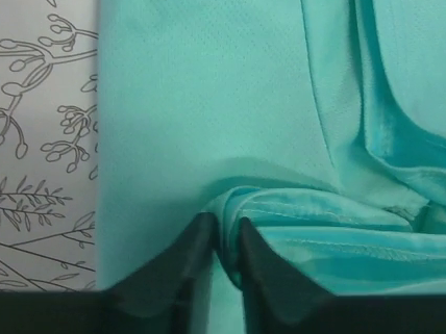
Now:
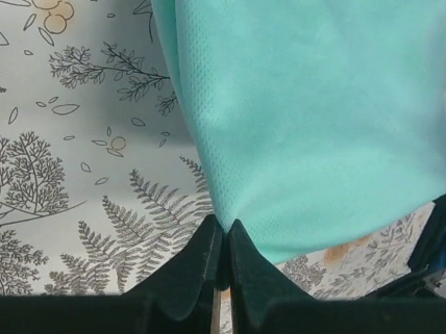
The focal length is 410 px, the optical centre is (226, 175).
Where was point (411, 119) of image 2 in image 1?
out of view
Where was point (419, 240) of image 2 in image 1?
out of view
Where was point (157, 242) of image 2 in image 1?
out of view
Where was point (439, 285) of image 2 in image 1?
out of view
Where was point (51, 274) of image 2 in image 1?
out of view
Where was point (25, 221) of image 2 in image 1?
out of view
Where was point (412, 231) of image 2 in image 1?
out of view
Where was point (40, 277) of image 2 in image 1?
out of view
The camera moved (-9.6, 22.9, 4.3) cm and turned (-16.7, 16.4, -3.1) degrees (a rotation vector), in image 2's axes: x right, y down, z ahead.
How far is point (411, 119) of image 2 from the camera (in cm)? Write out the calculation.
In image 1: out of view, so can't triangulate
Depth: about 25.5 cm
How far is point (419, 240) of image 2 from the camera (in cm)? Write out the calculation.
In image 1: out of view, so can't triangulate
Depth: about 53.9 cm
